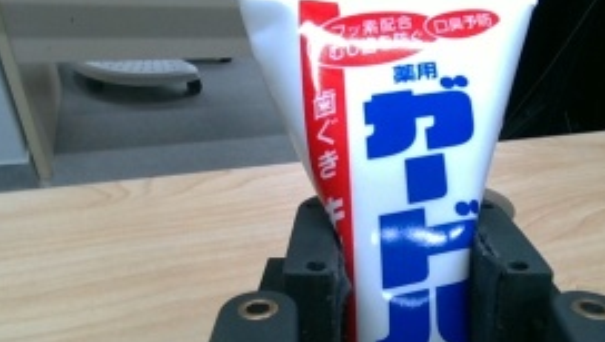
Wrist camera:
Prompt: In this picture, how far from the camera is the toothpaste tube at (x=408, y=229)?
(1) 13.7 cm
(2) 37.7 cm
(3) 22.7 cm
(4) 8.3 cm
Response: 4

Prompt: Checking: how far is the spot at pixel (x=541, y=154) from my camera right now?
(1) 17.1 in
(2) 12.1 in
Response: 1

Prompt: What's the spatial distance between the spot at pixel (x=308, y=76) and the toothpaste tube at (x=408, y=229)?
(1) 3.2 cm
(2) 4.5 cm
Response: 1

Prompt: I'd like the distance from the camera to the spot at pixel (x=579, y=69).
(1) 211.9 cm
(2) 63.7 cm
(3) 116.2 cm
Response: 3

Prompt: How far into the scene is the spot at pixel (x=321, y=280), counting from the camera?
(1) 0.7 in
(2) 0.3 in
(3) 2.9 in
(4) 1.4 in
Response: 3

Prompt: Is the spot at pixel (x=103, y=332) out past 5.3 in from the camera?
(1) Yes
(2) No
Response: 1

